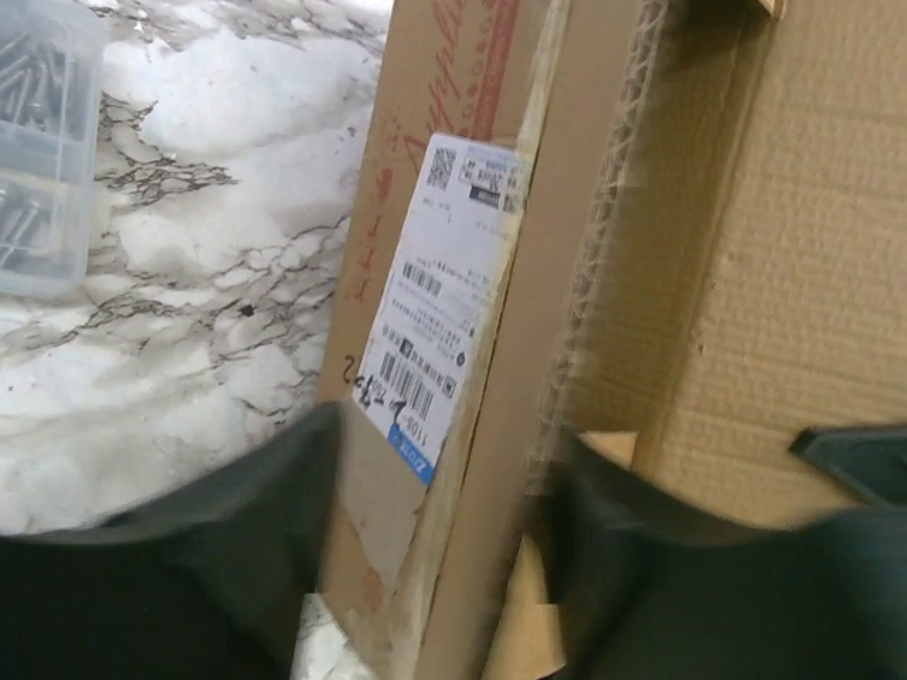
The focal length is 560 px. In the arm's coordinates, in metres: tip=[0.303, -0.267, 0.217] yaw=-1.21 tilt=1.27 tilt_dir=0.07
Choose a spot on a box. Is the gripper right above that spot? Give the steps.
Box: pixel (51, 38)
Going straight down, the gripper lands at: (189, 460)
Error right in the picture ≈ -0.095 m
Error up in the picture ≈ 0.189 m
Picture right, in the arm's axes = (cos(yaw), sin(yaw)) = (cos(-1.21), sin(-1.21)) = (0.353, -0.936)
Picture up, in the arm's axes = (-sin(yaw), cos(yaw)) = (0.936, 0.353)
Move = error right × picture right + error up × picture up = -0.095 × (0.353, -0.936) + 0.189 × (0.936, 0.353) = (0.143, 0.156) m
New position = tip + move = (0.303, -0.267) + (0.143, 0.156) = (0.446, -0.111) m
Length of the move = √(0.143² + 0.156²) = 0.212 m
Lined up (within 0.02 m)? 0.212 ≥ 0.02, so no
